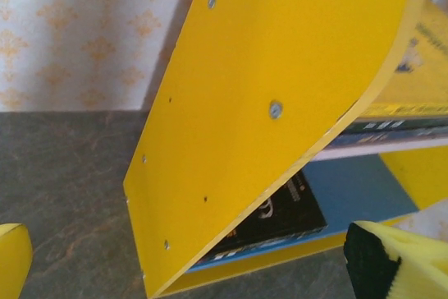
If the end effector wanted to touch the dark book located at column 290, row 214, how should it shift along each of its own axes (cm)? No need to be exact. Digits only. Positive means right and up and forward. [+14, -24, +27]
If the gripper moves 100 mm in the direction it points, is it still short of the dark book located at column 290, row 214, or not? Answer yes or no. yes
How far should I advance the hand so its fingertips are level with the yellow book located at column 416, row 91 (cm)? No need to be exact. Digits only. 13
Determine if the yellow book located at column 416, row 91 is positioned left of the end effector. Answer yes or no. no
